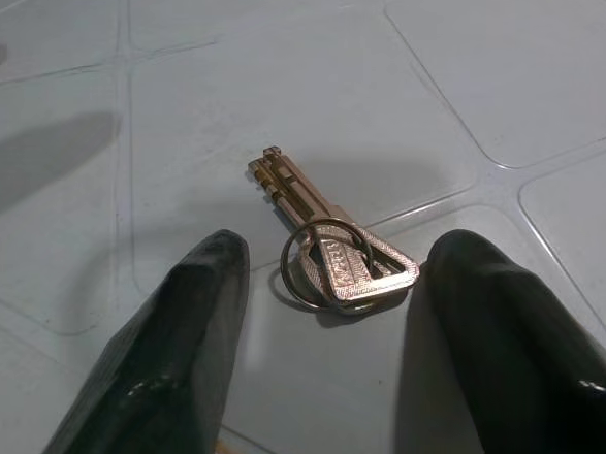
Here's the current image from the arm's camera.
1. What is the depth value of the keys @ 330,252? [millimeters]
Roughly 105 millimeters from the viewpoint.
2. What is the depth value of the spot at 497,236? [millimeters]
Roughly 112 millimeters from the viewpoint.
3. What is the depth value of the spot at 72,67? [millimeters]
Roughly 162 millimeters from the viewpoint.
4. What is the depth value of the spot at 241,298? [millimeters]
Roughly 94 millimeters from the viewpoint.
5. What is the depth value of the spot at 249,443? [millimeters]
Roughly 78 millimeters from the viewpoint.
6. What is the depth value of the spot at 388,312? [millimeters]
Roughly 102 millimeters from the viewpoint.
